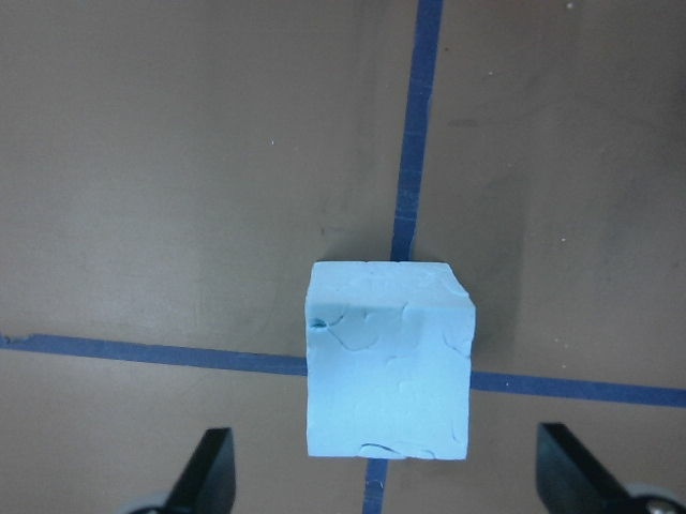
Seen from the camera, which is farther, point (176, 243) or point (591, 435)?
point (591, 435)

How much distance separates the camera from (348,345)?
0.174m

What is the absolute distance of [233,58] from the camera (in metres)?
0.206

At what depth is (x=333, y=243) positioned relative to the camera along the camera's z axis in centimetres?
22.5

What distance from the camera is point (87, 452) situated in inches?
10.07

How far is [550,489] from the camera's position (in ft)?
0.444

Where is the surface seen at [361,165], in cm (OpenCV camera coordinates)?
(0.7, -4.0, 21.6)

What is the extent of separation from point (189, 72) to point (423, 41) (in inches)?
3.85

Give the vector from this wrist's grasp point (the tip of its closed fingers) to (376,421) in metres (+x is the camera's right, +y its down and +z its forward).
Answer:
(0.000, 0.002, 0.020)

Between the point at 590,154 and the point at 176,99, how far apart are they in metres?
0.177

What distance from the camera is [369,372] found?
0.176 meters

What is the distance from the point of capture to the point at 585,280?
0.227 metres

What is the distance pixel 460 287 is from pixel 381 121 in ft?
0.255

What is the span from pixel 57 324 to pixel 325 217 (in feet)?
0.457

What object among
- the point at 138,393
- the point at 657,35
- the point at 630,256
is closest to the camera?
the point at 657,35

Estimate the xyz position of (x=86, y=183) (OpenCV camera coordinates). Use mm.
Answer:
(-115, -33, 221)

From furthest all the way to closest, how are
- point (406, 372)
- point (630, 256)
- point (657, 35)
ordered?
point (630, 256) → point (657, 35) → point (406, 372)

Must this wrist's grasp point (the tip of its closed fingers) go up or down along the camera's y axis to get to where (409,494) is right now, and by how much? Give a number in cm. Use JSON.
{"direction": "down", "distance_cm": 6.6}

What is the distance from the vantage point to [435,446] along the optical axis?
0.182m

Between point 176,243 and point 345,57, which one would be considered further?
point 176,243

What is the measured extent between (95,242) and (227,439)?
133mm

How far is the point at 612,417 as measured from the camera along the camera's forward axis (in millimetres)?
244

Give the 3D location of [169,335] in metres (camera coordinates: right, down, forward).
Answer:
(-0.084, 0.038, 0.238)

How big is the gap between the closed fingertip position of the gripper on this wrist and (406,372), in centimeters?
2.5

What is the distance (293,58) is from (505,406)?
0.188m

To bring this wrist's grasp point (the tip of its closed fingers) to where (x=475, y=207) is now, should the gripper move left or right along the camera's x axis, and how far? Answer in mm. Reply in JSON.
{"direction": "right", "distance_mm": 45}
